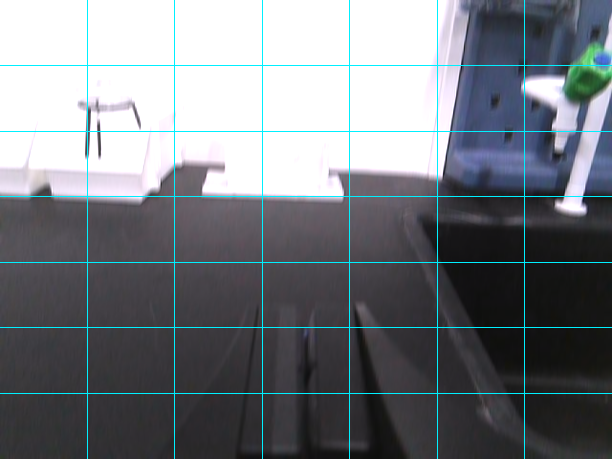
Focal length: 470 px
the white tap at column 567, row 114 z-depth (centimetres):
53.2
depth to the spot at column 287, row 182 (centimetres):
74.3
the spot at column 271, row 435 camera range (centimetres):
7.3
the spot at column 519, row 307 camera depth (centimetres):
71.9
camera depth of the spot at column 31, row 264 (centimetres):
51.3
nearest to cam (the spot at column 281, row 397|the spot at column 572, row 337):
spot at column 281, row 397
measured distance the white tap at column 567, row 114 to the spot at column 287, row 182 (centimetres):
38.7
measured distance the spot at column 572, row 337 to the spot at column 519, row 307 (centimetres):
10.1
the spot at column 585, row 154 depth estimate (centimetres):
69.2
